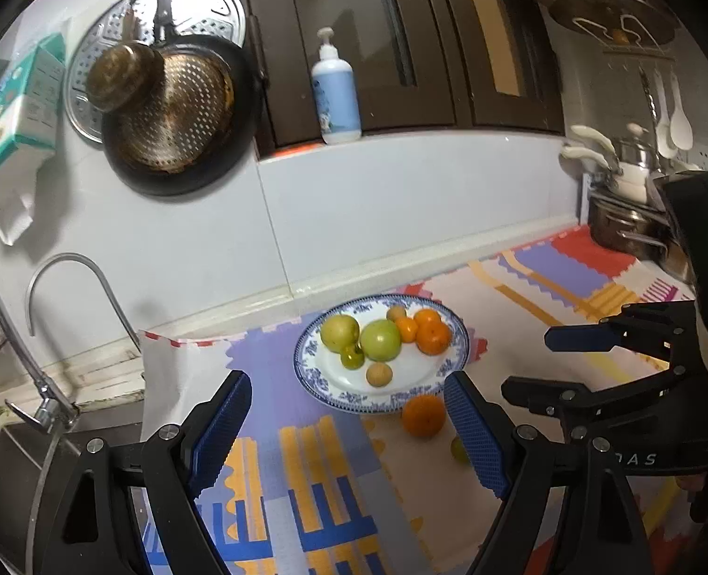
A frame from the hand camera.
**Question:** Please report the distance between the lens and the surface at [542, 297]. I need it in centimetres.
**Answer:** Close to 39.0 centimetres.

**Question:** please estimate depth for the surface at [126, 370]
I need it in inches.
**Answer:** Around 14.5 inches.

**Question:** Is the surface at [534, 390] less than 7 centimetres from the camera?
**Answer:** No

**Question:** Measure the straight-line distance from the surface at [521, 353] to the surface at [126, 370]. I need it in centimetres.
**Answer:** Around 60.3 centimetres.

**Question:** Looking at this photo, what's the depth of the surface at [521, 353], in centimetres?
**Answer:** The camera is 30.1 centimetres from the surface at [521, 353].

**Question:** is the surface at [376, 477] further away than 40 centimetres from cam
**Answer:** No

